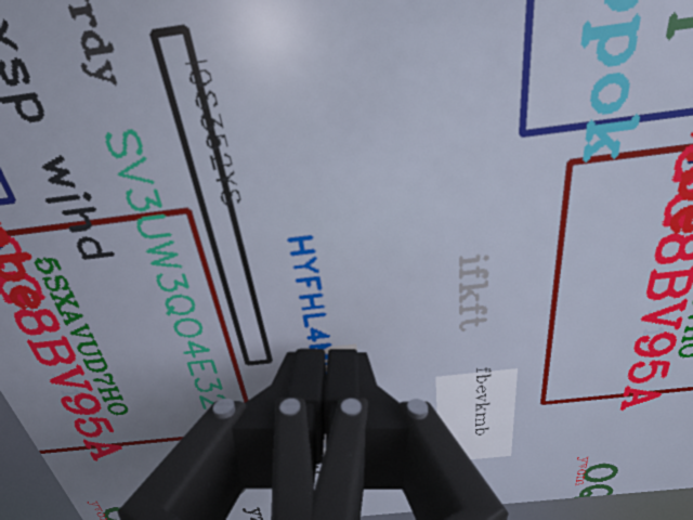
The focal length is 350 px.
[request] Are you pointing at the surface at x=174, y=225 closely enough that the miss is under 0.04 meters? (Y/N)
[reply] N
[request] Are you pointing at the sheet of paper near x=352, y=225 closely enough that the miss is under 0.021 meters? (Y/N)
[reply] N
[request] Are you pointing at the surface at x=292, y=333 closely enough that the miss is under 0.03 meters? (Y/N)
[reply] Y
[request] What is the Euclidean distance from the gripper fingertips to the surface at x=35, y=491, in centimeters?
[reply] My estimate: 13.1 centimeters.
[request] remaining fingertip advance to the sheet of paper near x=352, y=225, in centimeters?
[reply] Around 0.9 centimeters to go.
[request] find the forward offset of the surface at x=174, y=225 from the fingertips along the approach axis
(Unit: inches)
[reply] 0.3 inches in the pointing direction.
